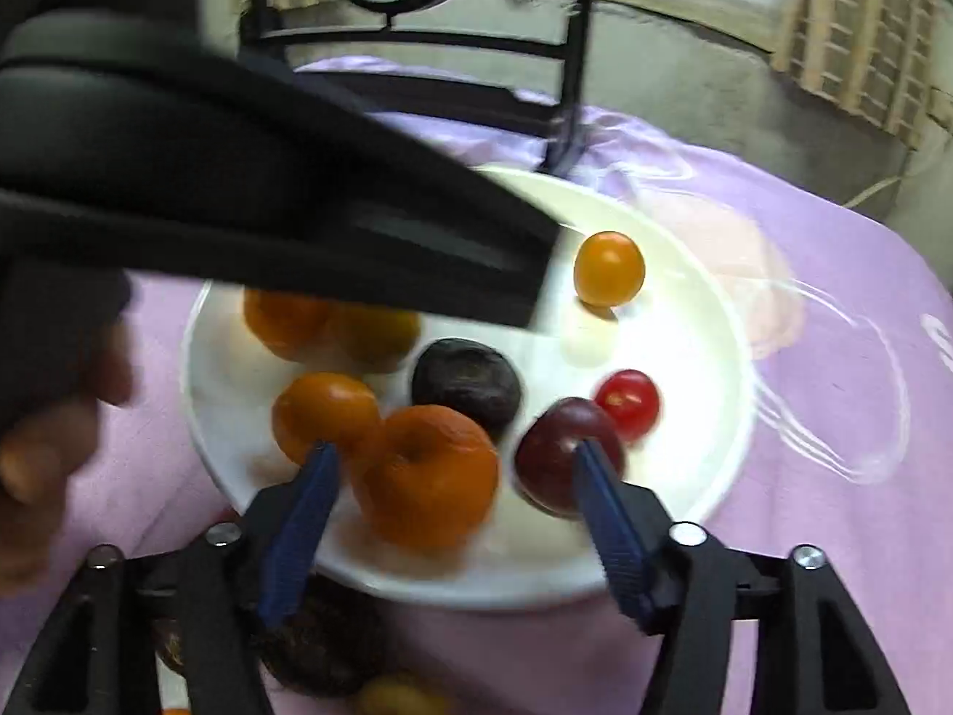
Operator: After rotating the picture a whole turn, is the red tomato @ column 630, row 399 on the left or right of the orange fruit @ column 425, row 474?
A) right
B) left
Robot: A) right
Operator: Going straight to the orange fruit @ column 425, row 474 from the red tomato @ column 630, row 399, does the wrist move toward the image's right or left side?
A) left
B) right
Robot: A) left
